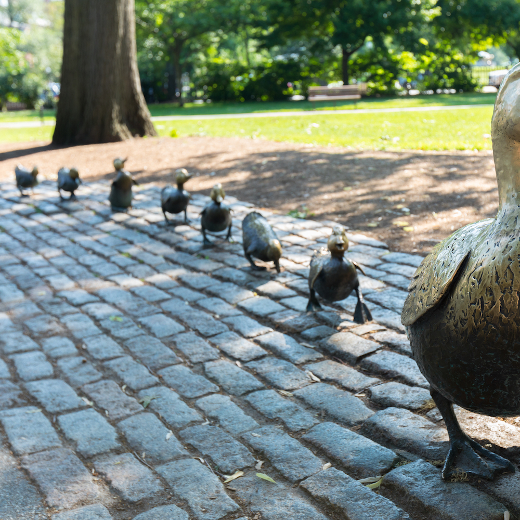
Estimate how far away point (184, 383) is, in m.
3.947
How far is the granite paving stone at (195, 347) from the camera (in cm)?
443.8
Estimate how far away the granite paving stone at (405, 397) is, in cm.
360.2
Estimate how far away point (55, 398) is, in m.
3.887
